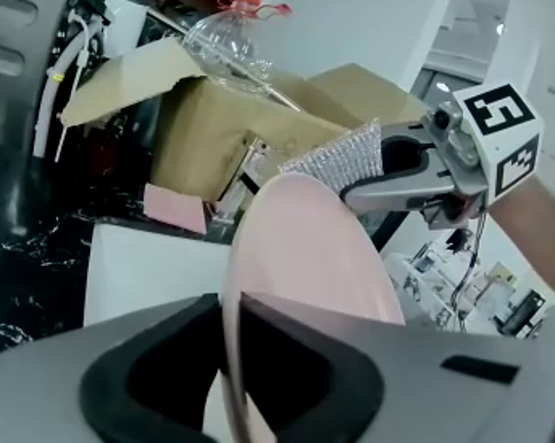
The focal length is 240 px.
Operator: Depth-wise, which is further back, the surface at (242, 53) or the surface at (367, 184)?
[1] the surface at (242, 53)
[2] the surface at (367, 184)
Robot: 1
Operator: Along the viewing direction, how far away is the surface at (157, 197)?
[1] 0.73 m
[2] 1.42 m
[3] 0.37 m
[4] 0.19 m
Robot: 3
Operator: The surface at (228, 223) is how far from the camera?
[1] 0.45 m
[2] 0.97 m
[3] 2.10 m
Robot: 1
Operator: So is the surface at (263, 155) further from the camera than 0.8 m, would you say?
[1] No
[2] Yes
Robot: 1
